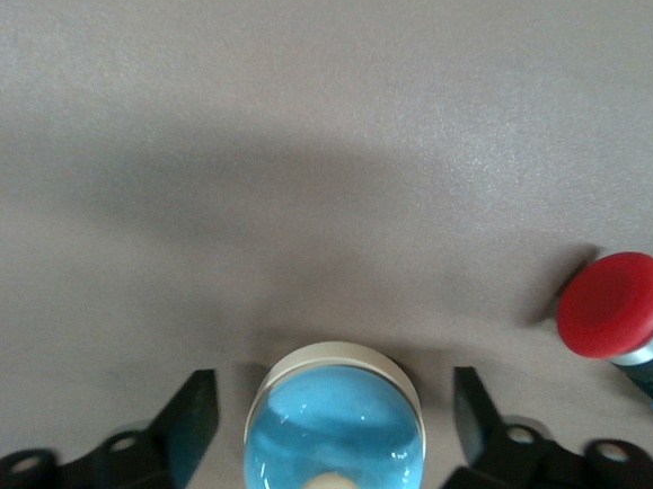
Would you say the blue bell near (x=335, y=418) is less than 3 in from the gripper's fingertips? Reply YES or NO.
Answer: YES
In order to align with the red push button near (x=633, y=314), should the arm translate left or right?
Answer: right
